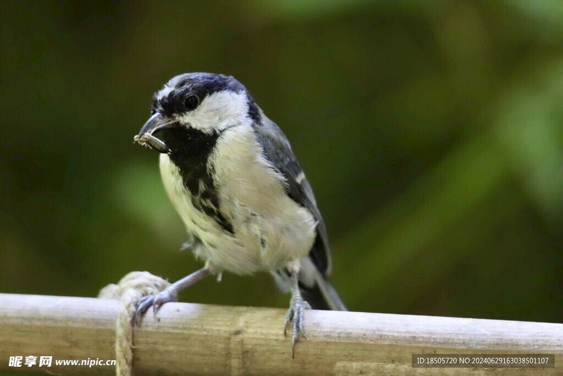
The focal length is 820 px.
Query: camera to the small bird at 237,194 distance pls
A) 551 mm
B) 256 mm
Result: B) 256 mm
